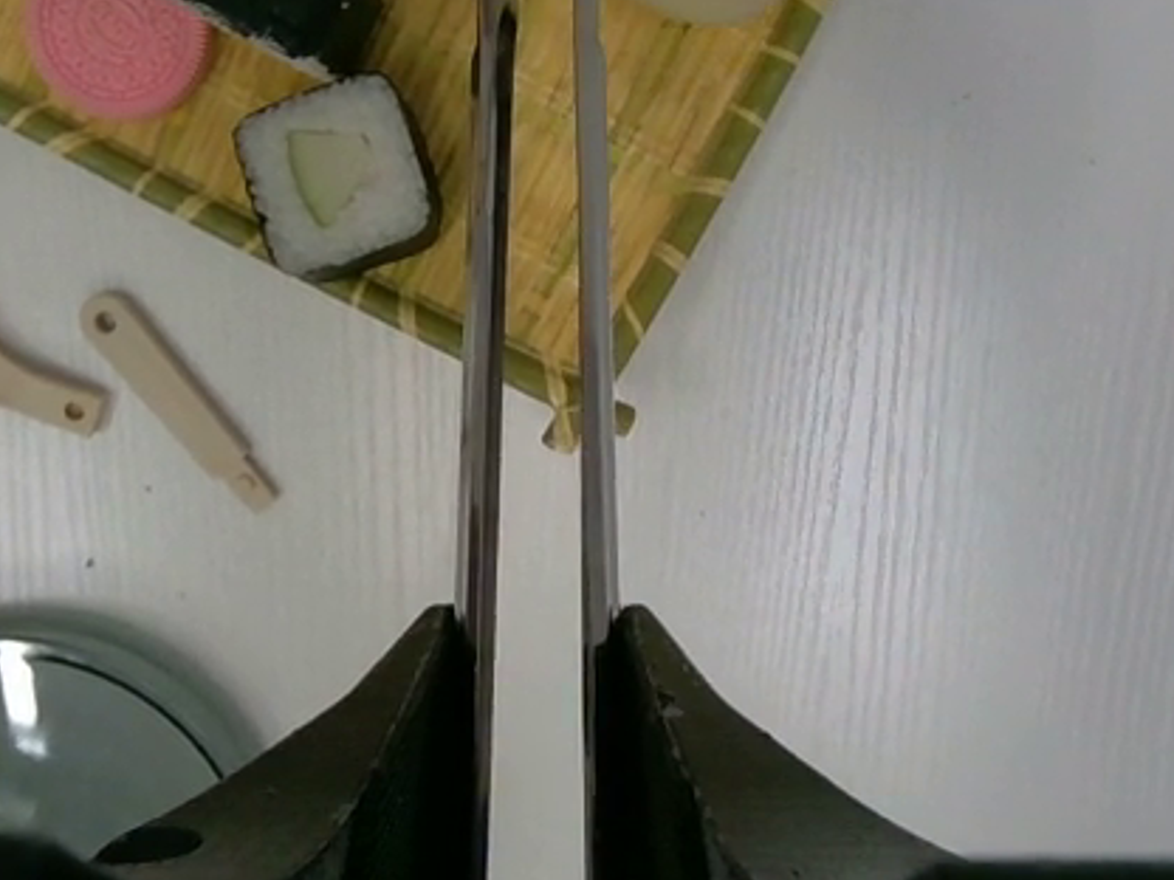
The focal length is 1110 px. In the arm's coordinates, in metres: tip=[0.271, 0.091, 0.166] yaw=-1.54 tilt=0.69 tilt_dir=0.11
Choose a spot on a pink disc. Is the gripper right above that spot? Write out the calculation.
Pink disc: pixel (119, 49)
Spot straight below the gripper: (570, 453)
Error right in the picture ~ -0.112 m
Error up in the picture ~ 0.096 m
Picture right, in the arm's axes = (cos(yaw), sin(yaw)) = (cos(-1.54), sin(-1.54)) = (0.031, -1.000)
Picture up, in the arm's axes = (-sin(yaw), cos(yaw)) = (1.000, 0.031)
Move = error right * picture right + error up * picture up = -0.112 * (0.031, -1.000) + 0.096 * (1.000, 0.031) = (0.093, 0.115) m
New position = tip + move = (0.271, 0.091) + (0.093, 0.115) = (0.364, 0.206) m
Length of the move = sqrt(0.093**2 + 0.115**2) = 0.148 m
Lined up (within 0.02 m)? 0.148 >= 0.02, so no
